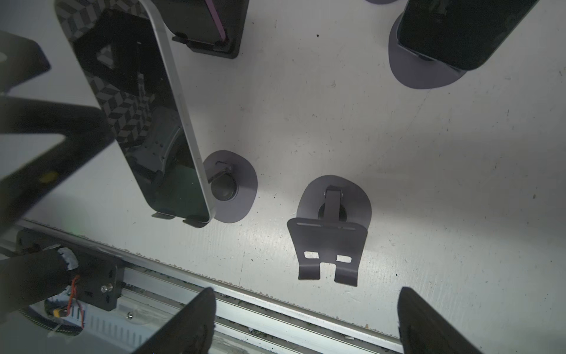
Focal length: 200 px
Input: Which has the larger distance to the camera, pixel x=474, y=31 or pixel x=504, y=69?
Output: pixel x=504, y=69
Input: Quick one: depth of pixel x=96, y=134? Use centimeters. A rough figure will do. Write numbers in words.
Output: nine centimetres
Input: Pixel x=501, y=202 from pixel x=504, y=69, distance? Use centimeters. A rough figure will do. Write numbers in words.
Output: twelve centimetres
